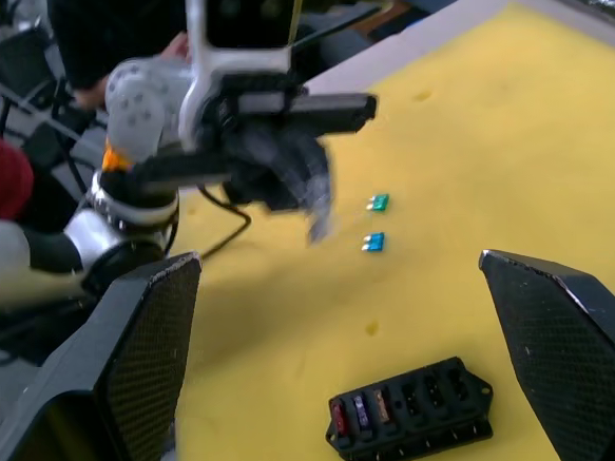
In this picture, how far from the camera is the spot at (609, 400)? Report lengths in mm. Digits only.
=> 62
In this picture, how far from the camera is the spot at (129, 372)? Report lengths in mm. Digits only.
=> 64
In this picture, how far from the camera is the spot at (188, 263)? Report lengths in mm. Digits only.
=> 98
In this picture, how far from the camera is the spot at (111, 99)? Report lengths in mm. Digits only.
=> 279
In this picture, how far from the camera is the spot at (600, 450)? Report lengths in mm. Digits only.
=> 64
In this picture, how far from the camera is the spot at (85, 248)? Report lengths in mm. Digits only.
=> 330
What's the depth to the spot at (349, 120)? Report lengths in mm. Digits only.
=> 208
